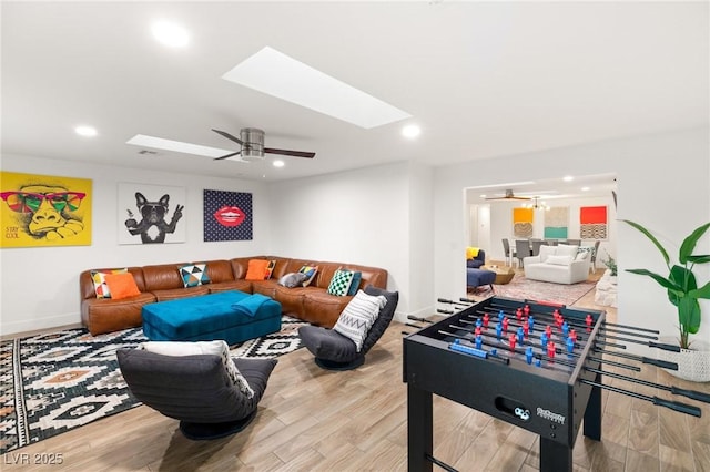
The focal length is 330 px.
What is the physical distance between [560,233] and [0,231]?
516 inches

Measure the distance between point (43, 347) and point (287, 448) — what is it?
12.0ft

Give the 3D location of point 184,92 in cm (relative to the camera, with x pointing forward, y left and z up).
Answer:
(243, 126, 106)

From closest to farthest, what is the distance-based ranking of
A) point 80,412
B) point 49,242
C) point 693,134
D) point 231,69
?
point 231,69 → point 80,412 → point 693,134 → point 49,242

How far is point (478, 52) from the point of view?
186 centimetres

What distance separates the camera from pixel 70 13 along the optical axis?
156 centimetres

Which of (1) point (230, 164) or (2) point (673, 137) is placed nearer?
(2) point (673, 137)

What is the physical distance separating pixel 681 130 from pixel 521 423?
12.0ft

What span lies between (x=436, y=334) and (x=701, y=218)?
3.20 meters

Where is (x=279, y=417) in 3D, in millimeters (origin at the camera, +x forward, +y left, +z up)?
(2510, 579, -1383)

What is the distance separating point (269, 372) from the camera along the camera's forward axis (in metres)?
2.61

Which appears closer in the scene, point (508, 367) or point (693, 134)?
point (508, 367)

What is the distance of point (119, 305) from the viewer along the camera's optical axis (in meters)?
4.38

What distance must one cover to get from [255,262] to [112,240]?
2290mm

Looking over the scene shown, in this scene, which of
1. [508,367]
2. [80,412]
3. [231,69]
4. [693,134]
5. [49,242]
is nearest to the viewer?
[508,367]

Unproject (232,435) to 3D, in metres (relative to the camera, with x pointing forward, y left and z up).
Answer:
(2.30, 0.86, -1.40)

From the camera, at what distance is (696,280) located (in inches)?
127

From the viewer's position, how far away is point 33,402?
267 cm

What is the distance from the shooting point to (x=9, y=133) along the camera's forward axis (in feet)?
11.2

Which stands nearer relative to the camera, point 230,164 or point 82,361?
point 82,361

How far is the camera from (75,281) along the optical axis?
4891 millimetres

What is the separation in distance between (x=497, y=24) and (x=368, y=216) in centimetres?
378

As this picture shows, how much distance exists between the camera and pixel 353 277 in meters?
4.82
